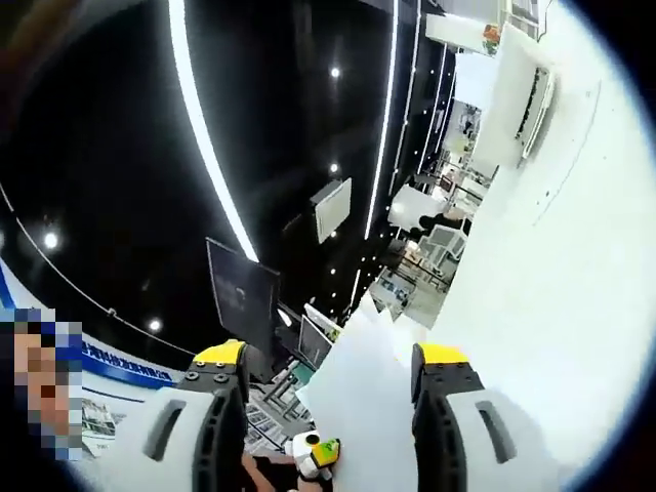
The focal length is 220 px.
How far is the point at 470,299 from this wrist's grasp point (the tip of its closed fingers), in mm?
627

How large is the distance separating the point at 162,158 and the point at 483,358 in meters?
2.35

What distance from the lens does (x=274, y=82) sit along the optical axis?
5.387 ft

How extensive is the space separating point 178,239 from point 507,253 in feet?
8.50

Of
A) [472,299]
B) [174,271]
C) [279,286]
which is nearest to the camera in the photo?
[472,299]

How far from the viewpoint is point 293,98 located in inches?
75.02

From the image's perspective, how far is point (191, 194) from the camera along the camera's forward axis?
1821 mm

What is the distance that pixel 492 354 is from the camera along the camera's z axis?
250mm

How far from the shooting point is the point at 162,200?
1601mm

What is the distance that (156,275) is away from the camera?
185.9 cm

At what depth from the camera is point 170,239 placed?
1.85 meters

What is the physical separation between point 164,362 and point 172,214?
1933 millimetres

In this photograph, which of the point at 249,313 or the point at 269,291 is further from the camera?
the point at 249,313

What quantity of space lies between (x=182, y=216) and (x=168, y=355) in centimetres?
190.2

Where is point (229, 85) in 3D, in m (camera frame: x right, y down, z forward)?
(-0.896, -1.470, 1.366)

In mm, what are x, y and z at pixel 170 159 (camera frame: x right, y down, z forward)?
(-1463, -831, 1472)

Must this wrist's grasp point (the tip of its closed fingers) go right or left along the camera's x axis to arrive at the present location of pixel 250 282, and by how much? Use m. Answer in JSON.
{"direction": "left", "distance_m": 0.315}

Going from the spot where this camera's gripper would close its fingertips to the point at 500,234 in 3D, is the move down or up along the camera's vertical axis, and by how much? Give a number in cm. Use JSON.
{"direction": "up", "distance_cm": 10.9}

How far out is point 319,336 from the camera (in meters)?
0.79

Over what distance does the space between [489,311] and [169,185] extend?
7.778 feet

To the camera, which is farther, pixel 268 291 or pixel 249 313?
pixel 249 313

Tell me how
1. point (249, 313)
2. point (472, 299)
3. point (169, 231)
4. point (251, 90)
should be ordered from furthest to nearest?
point (169, 231)
point (251, 90)
point (249, 313)
point (472, 299)

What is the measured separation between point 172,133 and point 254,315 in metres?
1.76

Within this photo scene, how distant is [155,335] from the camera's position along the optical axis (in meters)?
2.05

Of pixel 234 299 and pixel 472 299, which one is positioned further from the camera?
pixel 234 299

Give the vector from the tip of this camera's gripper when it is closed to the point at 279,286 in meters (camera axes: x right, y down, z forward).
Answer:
(-0.185, 0.075, 0.607)

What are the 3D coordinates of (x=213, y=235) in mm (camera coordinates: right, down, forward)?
(-1340, -163, 2258)
